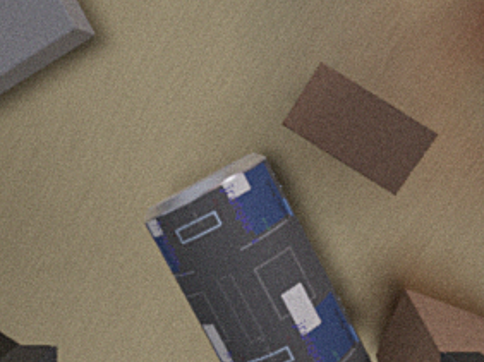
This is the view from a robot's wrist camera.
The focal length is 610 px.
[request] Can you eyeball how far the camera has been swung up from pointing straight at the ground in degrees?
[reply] 9
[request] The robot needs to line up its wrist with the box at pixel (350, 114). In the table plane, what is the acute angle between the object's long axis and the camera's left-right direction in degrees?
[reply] 32
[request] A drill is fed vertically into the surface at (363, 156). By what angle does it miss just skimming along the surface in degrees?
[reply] 90
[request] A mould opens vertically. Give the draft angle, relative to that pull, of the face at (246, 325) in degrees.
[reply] 80
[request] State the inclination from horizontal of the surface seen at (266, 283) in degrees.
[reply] 19
